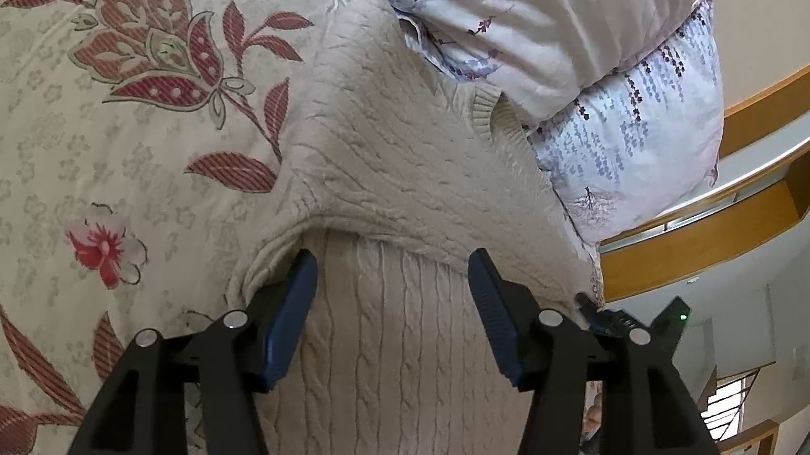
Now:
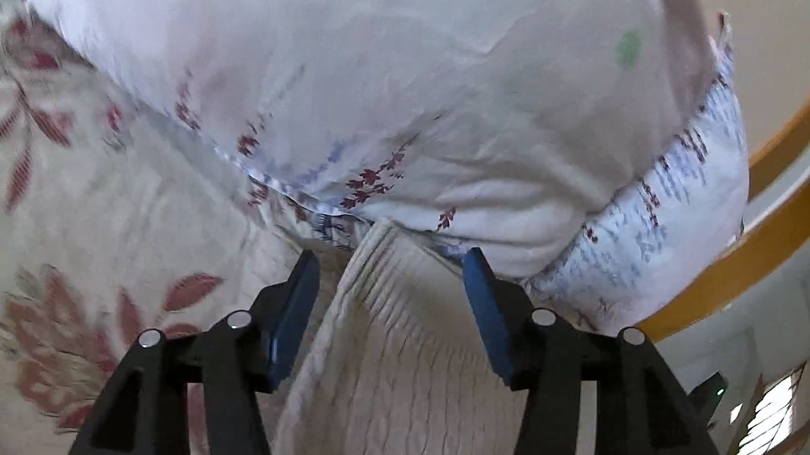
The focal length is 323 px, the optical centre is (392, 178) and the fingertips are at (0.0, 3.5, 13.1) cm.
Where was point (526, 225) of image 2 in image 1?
[539, 54]
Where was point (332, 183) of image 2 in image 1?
out of view
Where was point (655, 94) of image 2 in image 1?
out of view
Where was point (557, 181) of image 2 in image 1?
[566, 17]
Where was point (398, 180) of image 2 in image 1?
out of view
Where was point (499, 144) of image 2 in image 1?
out of view
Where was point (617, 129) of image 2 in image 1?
out of view
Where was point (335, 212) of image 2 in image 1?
[401, 6]
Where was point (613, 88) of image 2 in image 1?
out of view
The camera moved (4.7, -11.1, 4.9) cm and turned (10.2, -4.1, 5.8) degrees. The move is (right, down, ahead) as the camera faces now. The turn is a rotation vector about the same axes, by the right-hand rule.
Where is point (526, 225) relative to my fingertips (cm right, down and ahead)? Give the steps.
Same point in image 1: (539, 54)
Lens distortion: too large to triangulate
Depth ~ 21.4 cm
Right of the camera ~ 9.5 cm
Down from the camera ~ 3.4 cm
From the fingertips = (right, down, depth) - fingertips = (9.5, 3.4, 21.4) - (0.0, 3.5, 13.1) = (9.5, -0.1, 8.3) cm
Between the fingers? no
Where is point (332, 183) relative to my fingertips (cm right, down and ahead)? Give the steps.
Same point in image 1: out of view, so can't triangulate
Depth ~ 16.9 cm
Right of the camera = (x - centre x) * depth / focal length = (332 - 392) * 16.9 / 323 = -3.1 cm
Down from the camera = (y - centre y) * depth / focal length = (183 - 178) * 16.9 / 323 = 0.3 cm
From the fingertips = (right, down, depth) - fingertips = (-3.1, 0.3, 16.9) - (0.0, 3.5, 13.1) = (-3.1, -3.2, 3.8) cm
Between the fingers? no
